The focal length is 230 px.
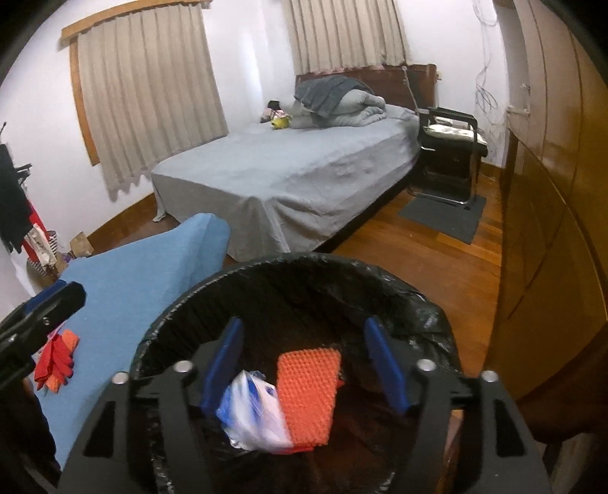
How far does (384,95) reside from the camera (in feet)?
6.099

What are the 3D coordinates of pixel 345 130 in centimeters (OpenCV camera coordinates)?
(26.3, -81.6, 131.4)

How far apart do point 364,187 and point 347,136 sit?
345mm

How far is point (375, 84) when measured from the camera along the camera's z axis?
185.4 cm

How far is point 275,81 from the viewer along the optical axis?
2.611 metres

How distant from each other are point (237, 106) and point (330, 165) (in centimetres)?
246.9

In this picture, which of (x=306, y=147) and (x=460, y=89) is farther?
(x=460, y=89)

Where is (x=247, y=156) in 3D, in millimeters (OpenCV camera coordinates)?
(-294, -535, 1110)

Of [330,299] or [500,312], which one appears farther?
[500,312]

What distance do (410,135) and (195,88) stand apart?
2.330m

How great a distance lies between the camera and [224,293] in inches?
12.18

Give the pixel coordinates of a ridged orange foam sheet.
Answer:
(308, 395)

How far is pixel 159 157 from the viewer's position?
2.014m

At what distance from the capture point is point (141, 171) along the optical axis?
1916 mm

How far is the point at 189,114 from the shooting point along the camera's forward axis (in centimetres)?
203.8

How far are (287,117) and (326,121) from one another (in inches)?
22.38

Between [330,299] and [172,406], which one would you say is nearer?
[172,406]

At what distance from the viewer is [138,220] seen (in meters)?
2.039
